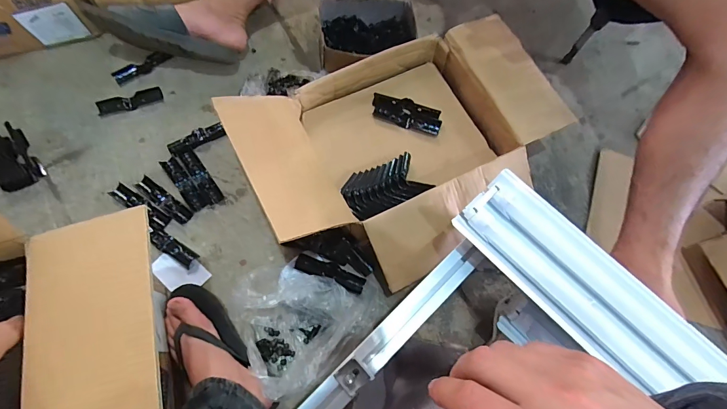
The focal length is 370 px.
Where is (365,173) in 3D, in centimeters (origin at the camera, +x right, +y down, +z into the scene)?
(0.4, -5.2, 63.0)

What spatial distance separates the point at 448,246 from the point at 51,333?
52.4cm

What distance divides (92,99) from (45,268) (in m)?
0.55

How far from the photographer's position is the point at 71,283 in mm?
373

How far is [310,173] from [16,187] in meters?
0.59

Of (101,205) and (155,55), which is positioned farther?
(155,55)

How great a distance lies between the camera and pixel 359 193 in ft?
2.02

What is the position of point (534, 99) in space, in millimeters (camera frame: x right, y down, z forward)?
(321, -194, 701)

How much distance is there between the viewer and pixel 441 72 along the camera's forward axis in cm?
76.5

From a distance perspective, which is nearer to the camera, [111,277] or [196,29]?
[111,277]

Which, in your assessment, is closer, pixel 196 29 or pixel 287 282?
pixel 287 282

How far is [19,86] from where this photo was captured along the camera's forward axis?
0.78m

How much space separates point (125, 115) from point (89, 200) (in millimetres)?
197

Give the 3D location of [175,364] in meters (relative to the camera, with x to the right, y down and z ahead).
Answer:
(-0.302, 0.256, 0.576)

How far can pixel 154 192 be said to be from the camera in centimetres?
71.8

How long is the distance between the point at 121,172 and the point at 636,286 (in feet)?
2.93

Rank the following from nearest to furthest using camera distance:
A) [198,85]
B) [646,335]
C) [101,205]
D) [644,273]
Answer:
[646,335]
[644,273]
[101,205]
[198,85]

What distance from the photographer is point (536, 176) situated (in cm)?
77.4

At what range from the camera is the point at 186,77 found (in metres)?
0.81

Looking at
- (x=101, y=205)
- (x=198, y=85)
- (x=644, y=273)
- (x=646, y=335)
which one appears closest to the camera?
(x=646, y=335)

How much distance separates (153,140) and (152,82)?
0.15 metres

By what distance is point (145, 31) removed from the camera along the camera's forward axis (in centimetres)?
71.8

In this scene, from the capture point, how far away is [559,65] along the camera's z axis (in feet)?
2.94
